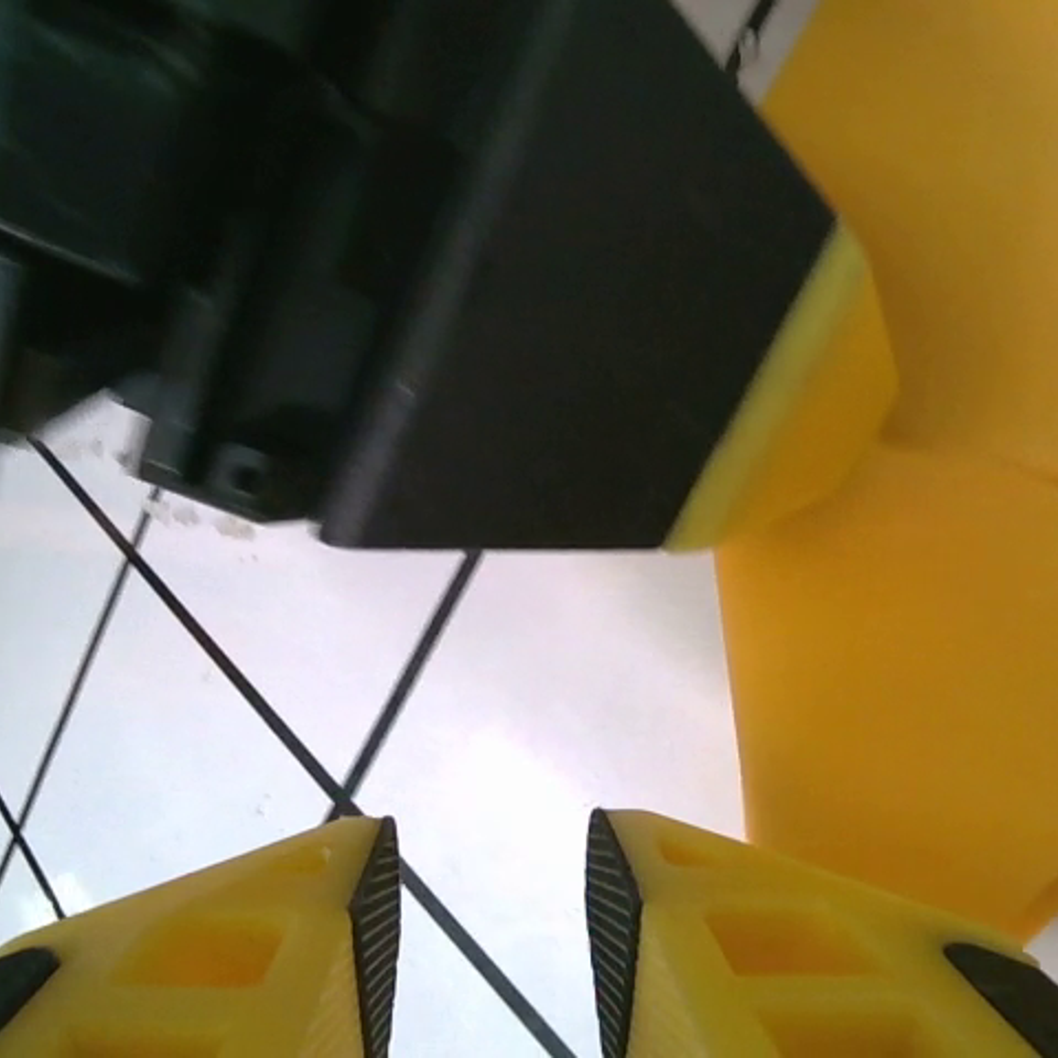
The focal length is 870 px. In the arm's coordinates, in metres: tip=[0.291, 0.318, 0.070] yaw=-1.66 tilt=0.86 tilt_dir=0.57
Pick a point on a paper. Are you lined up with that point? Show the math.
Paper: at (962, 441)
Spot straight below the gripper: (700, 802)
Error right in the image ≈ 0.043 m
Error up in the image ≈ 0.050 m
Image right, in the arm's axes = (cos(yaw), sin(yaw)) = (cos(-1.66), sin(-1.66)) = (-0.089, -0.996)
Image up, in the arm's axes = (-sin(yaw), cos(yaw)) = (0.996, -0.089)
Move = error right × image right + error up × image up = 0.043 × (-0.089, -0.996) + 0.050 × (0.996, -0.089) = (0.046, -0.047) m
Target = tip + move = (0.291, 0.318) + (0.046, -0.047) = (0.337, 0.271) m
Length of the move = √(0.046² + (-0.047)²) = 0.066 m
Lined up (within 0.02 m)? 0.066 ≥ 0.02, so no
